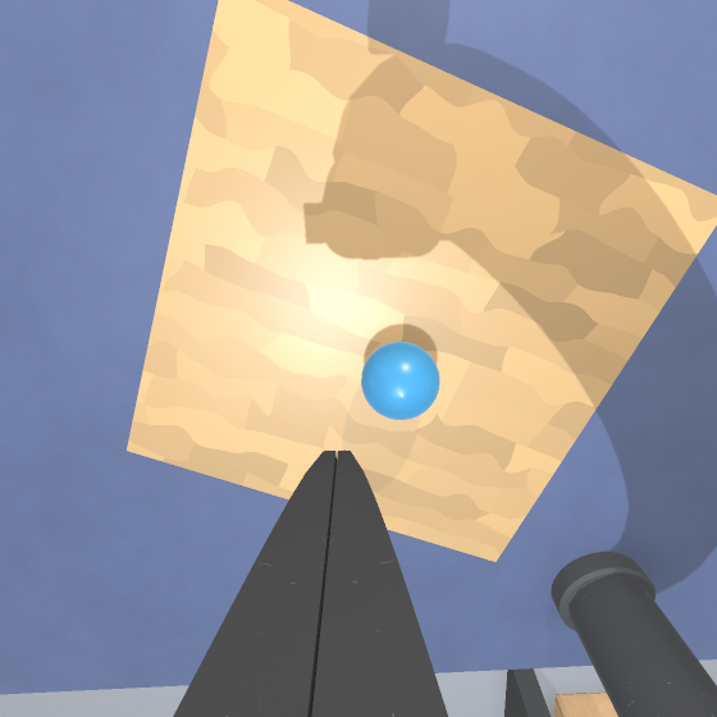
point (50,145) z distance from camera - 273 mm
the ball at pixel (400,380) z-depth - 272 mm
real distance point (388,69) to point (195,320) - 215 mm
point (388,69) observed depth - 256 mm
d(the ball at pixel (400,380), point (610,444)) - 213 mm
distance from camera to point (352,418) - 343 mm
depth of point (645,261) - 297 mm
